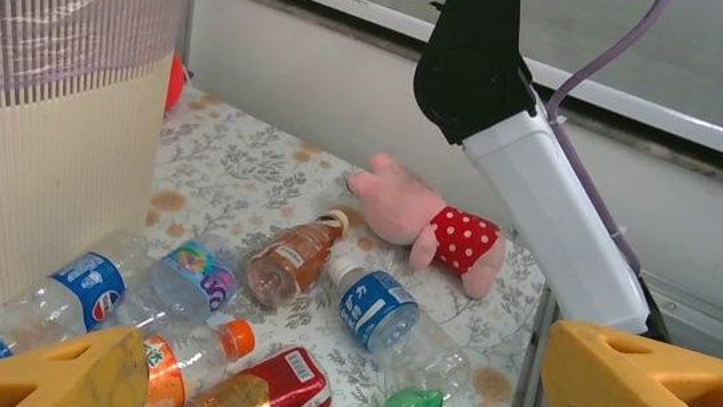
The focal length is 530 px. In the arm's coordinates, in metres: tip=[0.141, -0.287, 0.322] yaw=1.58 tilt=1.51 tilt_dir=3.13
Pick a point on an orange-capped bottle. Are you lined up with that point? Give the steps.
Orange-capped bottle: at (188, 358)
Where the gripper would land if lowered vertically: below the picture
Error right in the picture ≈ -0.060 m
Error up in the picture ≈ 0.204 m
Picture right, in the arm's axes = (cos(yaw), sin(yaw)) = (cos(1.58), sin(1.58)) = (-0.009, 1.000)
Picture up, in the arm's axes = (-sin(yaw), cos(yaw)) = (-1.000, -0.009)
Move = error right × picture right + error up × picture up = -0.060 × (-0.009, 1.000) + 0.204 × (-1.000, -0.009) = (-0.203, -0.062) m
New position = tip + move = (0.141, -0.287) + (-0.203, -0.062) = (-0.062, -0.349) m
Length of the move = √((-0.203)² + (-0.062)²) = 0.212 m
Lined up (within 0.02 m)? 0.212 ≥ 0.02, so no
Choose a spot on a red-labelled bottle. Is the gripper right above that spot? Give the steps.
Red-labelled bottle: at (258, 400)
Where the gripper would land if lowered vertically: below the picture
Error right in the picture ≈ -0.004 m
Error up in the picture ≈ 0.171 m
Picture right, in the arm's axes = (cos(yaw), sin(yaw)) = (cos(1.58), sin(1.58)) = (-0.009, 1.000)
Picture up, in the arm's axes = (-sin(yaw), cos(yaw)) = (-1.000, -0.009)
Move = error right × picture right + error up × picture up = -0.004 × (-0.009, 1.000) + 0.171 × (-1.000, -0.009) = (-0.171, -0.006) m
New position = tip + move = (0.141, -0.287) + (-0.171, -0.006) = (-0.030, -0.293) m
Length of the move = √((-0.171)² + (-0.006)²) = 0.171 m
Lined up (within 0.02 m)? 0.171 ≥ 0.02, so no
